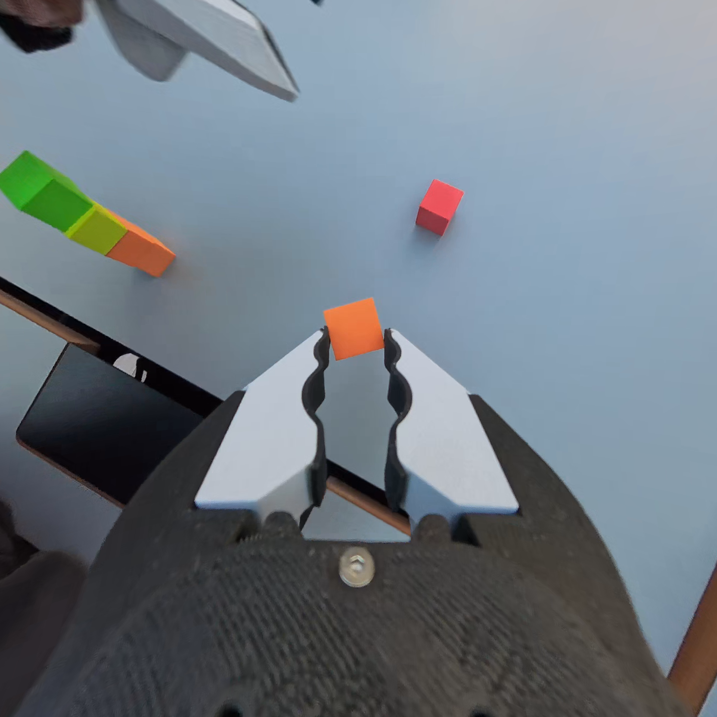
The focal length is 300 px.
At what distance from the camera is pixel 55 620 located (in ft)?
0.628

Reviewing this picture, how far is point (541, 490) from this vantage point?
6.6cm

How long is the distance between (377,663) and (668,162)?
1.232 feet

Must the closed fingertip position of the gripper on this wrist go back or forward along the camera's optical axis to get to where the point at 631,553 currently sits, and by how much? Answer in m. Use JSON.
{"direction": "forward", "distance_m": 0.065}

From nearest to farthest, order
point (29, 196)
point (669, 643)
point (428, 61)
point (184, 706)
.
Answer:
point (184, 706)
point (29, 196)
point (669, 643)
point (428, 61)

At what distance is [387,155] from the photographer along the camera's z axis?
0.260m

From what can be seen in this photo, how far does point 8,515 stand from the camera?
9.94 inches

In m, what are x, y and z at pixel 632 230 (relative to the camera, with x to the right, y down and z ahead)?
(0.218, -0.102, 0.239)

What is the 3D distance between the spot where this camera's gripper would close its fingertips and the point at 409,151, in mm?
200

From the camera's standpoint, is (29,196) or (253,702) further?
(29,196)

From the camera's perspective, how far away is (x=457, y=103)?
0.851 ft

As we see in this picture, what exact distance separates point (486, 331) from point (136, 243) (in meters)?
0.279

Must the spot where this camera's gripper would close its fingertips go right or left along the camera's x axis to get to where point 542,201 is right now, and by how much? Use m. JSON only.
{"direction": "right", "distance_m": 0.151}

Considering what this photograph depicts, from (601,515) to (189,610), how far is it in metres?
0.281

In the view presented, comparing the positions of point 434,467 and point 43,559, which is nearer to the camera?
point 434,467

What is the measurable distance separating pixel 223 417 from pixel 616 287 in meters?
0.294

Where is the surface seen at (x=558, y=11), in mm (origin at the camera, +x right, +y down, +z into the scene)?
(173, -300, 260)

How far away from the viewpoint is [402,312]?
24.7 cm

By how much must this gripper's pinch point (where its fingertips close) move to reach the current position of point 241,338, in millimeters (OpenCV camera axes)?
(-99, -2, 101)

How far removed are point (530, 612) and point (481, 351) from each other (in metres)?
0.212

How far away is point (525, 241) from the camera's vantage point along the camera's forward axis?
0.245 m

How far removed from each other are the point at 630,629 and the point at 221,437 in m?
0.086

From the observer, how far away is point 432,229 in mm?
249

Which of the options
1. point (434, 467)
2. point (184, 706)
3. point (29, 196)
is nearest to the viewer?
point (184, 706)

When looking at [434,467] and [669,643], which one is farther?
[669,643]

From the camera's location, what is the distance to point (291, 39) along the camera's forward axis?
0.905 feet

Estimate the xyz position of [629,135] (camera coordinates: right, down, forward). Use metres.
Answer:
(0.222, -0.183, 0.246)
